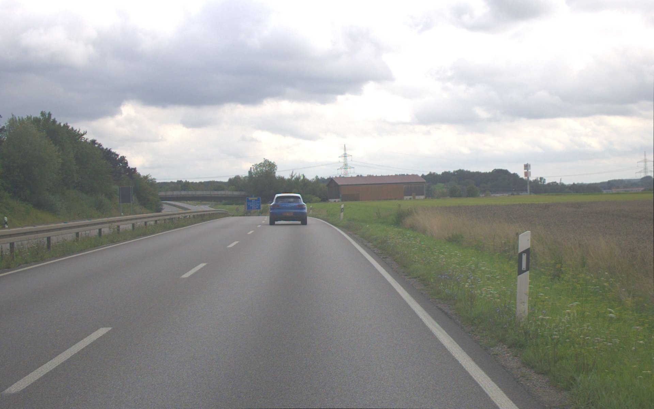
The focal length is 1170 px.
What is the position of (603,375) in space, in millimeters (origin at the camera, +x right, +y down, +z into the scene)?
(2120, 1319, 8870)

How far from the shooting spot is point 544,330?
11.4 metres

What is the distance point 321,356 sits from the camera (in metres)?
10.7

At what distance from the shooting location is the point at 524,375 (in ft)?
31.7

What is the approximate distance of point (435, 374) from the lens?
9732 millimetres

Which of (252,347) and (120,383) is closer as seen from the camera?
(120,383)

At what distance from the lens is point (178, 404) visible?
8402 millimetres

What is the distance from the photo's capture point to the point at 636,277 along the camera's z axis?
2026cm

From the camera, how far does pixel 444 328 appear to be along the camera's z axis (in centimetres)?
1278

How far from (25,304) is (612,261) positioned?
36.3ft

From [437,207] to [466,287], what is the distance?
37.5 metres

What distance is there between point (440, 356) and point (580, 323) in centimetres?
181

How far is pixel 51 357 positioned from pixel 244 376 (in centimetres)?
214

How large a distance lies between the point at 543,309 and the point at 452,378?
12.2 ft

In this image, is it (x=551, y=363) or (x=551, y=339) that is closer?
(x=551, y=363)

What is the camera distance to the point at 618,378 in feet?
29.0

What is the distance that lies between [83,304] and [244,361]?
5779 mm

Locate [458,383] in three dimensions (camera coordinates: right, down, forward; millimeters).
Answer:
(1042, 1414, 9069)

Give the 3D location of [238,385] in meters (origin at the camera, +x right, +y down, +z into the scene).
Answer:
(-0.67, 1.42, 9.04)

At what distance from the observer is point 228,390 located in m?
8.82

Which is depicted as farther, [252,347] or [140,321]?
[140,321]

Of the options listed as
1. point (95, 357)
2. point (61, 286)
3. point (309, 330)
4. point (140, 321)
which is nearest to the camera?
point (95, 357)

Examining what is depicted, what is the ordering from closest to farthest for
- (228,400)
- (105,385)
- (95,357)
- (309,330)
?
(228,400)
(105,385)
(95,357)
(309,330)
